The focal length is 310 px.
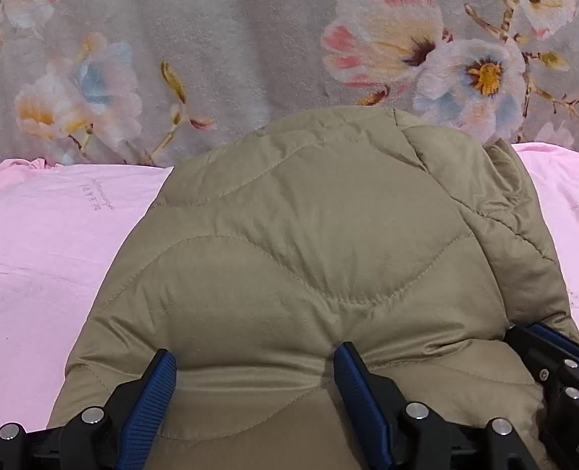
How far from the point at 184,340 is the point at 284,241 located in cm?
5.6

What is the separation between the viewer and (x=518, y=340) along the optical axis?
0.117 meters

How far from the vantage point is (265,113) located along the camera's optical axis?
424 mm

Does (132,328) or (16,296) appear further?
(16,296)

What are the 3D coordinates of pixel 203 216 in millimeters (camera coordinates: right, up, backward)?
(-41, 9, -147)

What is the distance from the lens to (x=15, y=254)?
251 mm

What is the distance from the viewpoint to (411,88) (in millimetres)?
397

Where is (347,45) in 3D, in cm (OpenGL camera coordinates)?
(8.3, 25.4, -35.7)

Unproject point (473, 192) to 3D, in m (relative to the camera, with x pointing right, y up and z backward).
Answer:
(0.102, 0.026, -0.150)

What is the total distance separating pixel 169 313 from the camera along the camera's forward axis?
0.112m

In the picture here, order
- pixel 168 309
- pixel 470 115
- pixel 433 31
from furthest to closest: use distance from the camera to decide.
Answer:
pixel 470 115, pixel 433 31, pixel 168 309

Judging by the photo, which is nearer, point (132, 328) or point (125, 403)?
point (125, 403)

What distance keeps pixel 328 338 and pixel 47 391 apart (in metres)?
0.193

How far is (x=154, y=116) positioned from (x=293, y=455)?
46.8 centimetres

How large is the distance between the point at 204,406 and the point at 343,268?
0.074m

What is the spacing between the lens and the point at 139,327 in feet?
0.363

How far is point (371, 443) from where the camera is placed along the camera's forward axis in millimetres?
67

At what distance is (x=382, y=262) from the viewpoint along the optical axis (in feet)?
0.403

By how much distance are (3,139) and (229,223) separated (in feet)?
2.023

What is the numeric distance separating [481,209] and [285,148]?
114 millimetres

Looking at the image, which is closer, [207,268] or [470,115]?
[207,268]

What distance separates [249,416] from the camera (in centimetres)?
9.2

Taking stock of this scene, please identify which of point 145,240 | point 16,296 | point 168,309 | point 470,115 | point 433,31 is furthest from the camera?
point 470,115
